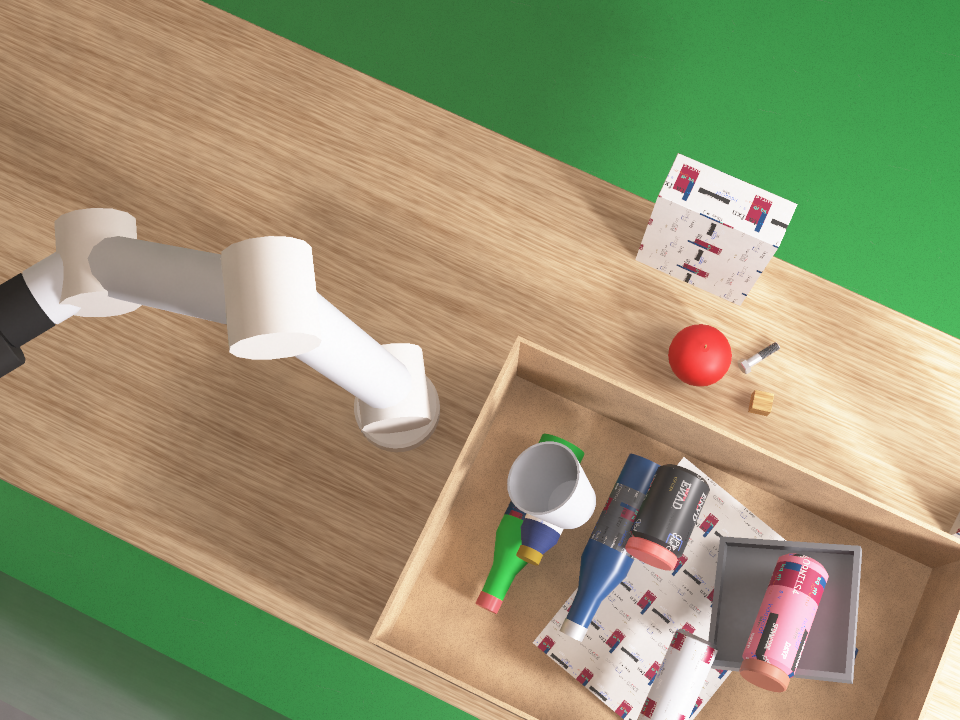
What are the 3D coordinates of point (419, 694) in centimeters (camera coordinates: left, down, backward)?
(11.7, 64.8, -254.2)

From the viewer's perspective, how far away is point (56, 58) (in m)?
1.863

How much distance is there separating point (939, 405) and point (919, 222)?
1163mm

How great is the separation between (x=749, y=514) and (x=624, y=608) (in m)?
0.194

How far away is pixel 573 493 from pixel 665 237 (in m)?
0.382

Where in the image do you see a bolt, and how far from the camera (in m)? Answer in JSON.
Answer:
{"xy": [757, 358], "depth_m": 1.738}

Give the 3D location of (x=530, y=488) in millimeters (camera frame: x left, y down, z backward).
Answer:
(-60, 153, -1561)

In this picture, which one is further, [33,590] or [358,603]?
[33,590]

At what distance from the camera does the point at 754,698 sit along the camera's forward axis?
5.372ft

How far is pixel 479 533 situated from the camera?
5.541 ft

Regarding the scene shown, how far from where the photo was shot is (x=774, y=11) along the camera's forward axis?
9.591 ft

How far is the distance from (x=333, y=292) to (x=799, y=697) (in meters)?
0.799

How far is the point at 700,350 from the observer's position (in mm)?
1678

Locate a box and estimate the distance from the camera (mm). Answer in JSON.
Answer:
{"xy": [713, 229], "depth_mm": 1582}

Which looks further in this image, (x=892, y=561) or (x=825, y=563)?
(x=892, y=561)

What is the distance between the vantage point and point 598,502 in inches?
66.92

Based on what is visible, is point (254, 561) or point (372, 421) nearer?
point (372, 421)

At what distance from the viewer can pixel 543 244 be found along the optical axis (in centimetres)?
179.4

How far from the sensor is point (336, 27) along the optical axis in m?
2.910
